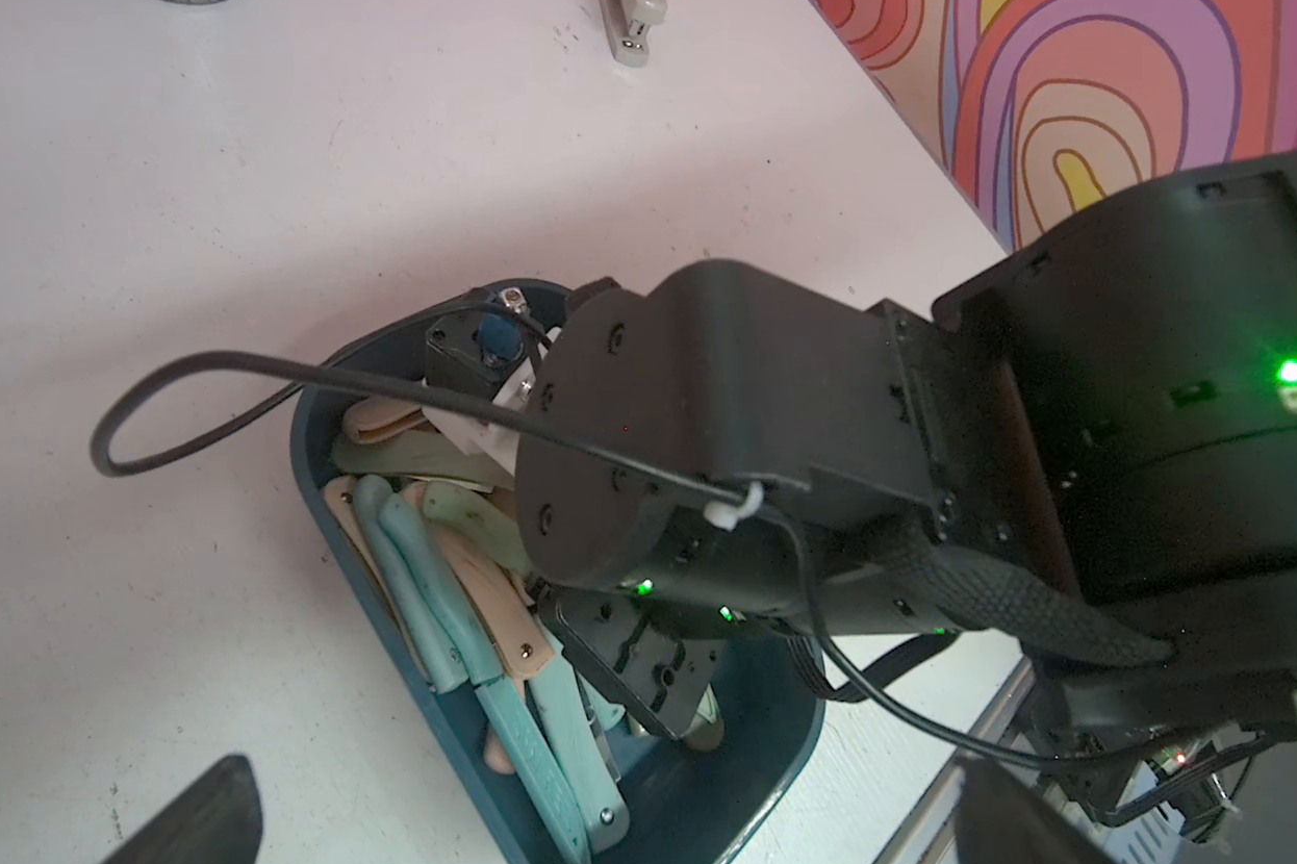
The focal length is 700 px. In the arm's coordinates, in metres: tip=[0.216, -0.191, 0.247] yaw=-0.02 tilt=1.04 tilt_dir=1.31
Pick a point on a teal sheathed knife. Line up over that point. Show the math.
Teal sheathed knife: at (542, 778)
Spot straight below the gripper: (377, 819)
Error right in the picture ≈ 0.064 m
Error up in the picture ≈ 0.014 m
Picture right, in the arm's axes = (cos(yaw), sin(yaw)) = (cos(-0.02), sin(-0.02)) = (1.000, -0.020)
Picture up, in the arm's axes = (-sin(yaw), cos(yaw)) = (0.020, 1.000)
Move = error right · picture right + error up · picture up = 0.064 · (1.000, -0.020) + 0.014 · (0.020, 1.000) = (0.064, 0.013) m
Goal = tip + move = (0.216, -0.191) + (0.064, 0.013) = (0.280, -0.178) m
Length of the move = √(0.064² + 0.013²) = 0.065 m
Lined up to begin with (within 0.02 m)? 0.065 ≥ 0.02, so no
